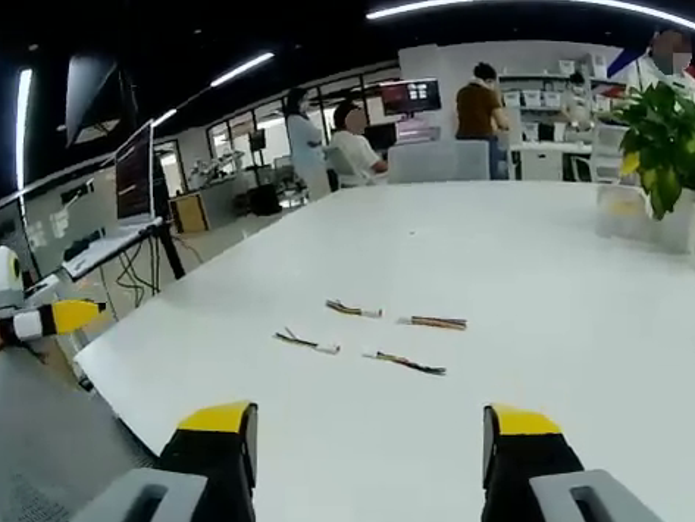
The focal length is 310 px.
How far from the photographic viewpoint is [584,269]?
37.3 cm

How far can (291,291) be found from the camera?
50.0 centimetres

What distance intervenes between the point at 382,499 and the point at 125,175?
3.181 ft

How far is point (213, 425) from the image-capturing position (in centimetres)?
8.3

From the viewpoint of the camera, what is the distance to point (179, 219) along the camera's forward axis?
4838 mm

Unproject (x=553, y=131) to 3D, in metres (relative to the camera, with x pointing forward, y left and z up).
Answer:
(4.146, -3.494, 2.282)

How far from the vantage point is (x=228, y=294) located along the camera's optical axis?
541 millimetres

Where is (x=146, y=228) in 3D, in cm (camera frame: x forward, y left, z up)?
(61.1, 47.0, 7.9)

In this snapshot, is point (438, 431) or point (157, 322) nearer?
point (438, 431)

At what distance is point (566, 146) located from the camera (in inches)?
95.61

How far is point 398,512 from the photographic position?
0.15m

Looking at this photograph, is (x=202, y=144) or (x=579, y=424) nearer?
(x=579, y=424)

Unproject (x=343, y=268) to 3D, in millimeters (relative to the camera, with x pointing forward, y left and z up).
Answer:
(547, 8, -13)

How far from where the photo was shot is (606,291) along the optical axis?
1.012ft

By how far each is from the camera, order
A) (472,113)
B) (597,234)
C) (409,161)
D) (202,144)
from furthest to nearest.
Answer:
(202,144) > (472,113) > (409,161) > (597,234)

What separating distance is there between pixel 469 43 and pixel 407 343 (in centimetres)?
614.5

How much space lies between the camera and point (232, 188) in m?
4.93

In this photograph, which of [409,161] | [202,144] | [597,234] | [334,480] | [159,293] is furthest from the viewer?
[202,144]

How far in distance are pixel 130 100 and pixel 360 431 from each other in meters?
0.96

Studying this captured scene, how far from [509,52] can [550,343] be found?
237.74 inches

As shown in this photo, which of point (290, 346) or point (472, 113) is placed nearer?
point (290, 346)

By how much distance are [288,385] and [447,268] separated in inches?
11.86

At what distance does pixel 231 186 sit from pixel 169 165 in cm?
185.6
